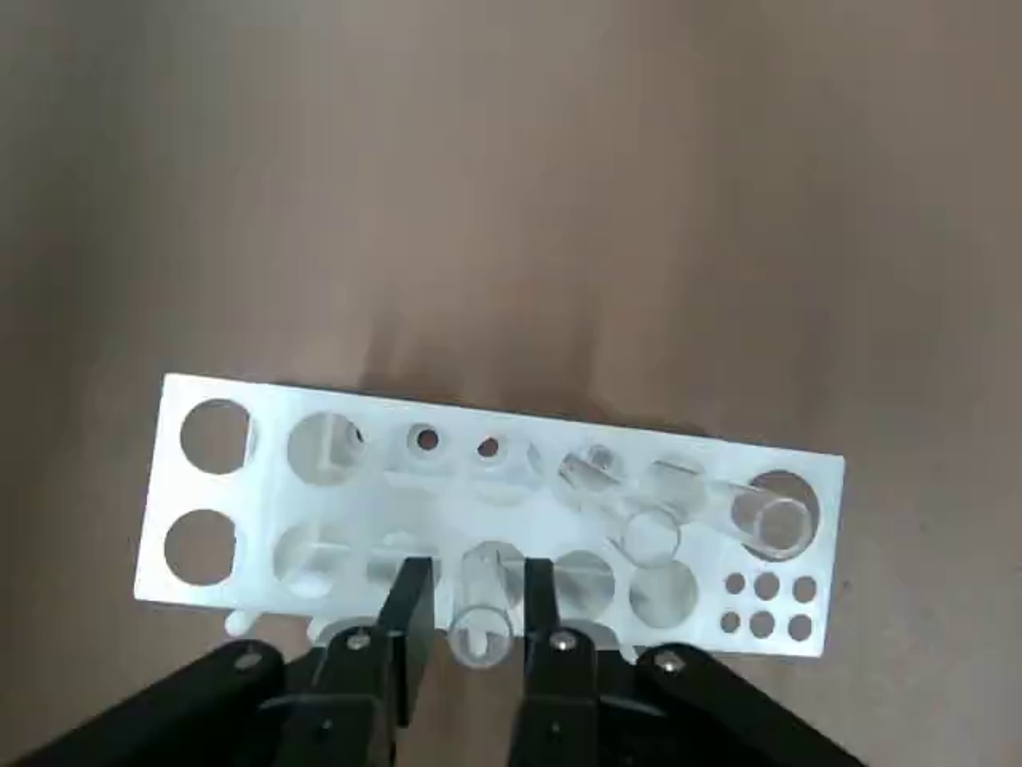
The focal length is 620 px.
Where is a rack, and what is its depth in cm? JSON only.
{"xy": [209, 492], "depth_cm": 18.7}
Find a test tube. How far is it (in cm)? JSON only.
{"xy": [478, 623], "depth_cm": 16.6}
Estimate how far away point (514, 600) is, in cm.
19.5
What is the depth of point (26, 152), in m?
0.27
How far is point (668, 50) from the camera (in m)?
0.30
